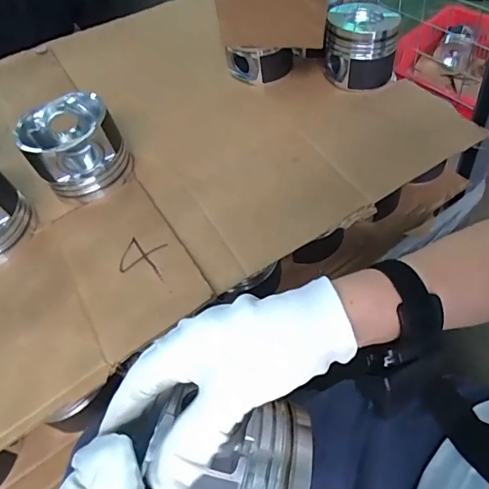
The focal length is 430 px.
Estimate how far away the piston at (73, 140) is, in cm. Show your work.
Endpoints: (48, 102), (99, 197)
True span ≈ 14.2 cm
Apparent span = √((99 - 48)² + (197 - 102)²) = 108 px
Distance from the camera = focal length × true span / apparent span = 430 × 14.2 / 108 = 56.5 cm
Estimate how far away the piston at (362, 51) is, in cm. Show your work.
Endpoints: (362, 1), (362, 90)
True span ≈ 14.3 cm
Apparent span = 90 - 1 = 89 px
Distance from the camera = focal length × true span / apparent span = 430 × 14.3 / 89 = 69.1 cm
